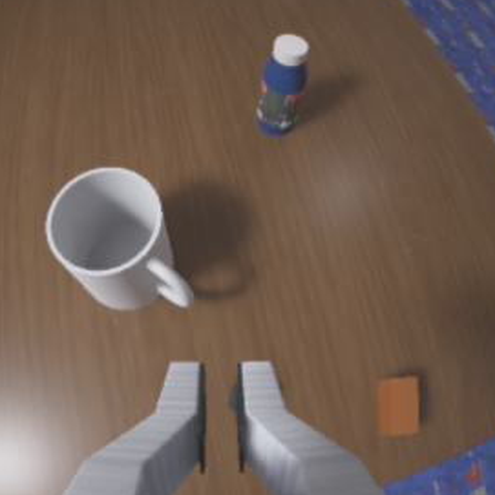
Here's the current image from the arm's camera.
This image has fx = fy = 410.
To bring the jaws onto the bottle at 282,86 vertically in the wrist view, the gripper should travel seventy-five millimetres up.
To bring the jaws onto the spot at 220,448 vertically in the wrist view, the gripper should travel one hundred ninety-eight millimetres down.
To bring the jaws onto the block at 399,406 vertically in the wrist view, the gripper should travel one hundred sixty-one millimetres down.
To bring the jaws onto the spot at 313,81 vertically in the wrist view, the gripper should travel eighty-two millimetres up.
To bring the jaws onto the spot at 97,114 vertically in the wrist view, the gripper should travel forty-six millimetres up.
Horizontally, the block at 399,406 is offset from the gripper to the right.
